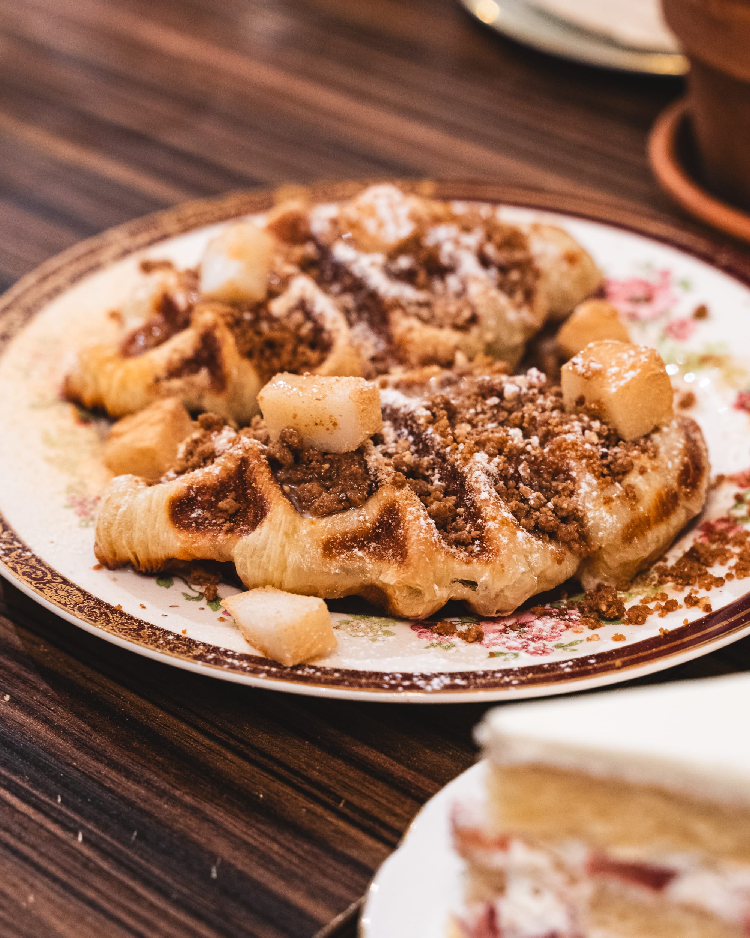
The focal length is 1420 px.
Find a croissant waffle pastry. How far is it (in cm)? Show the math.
Location: (419, 501)
Opposite edges: (100, 520), (705, 482)
Span in pixels = √((705 - 100)² + (520 - 482)²) = 606 px
Physical span ≈ 14.5 cm
Distance from the camera = focal length · physical span / span in pixels = 1420 · 14.5 / 606 = 34.0 cm
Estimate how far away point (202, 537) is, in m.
0.337
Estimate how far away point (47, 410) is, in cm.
39.6
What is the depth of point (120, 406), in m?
0.394
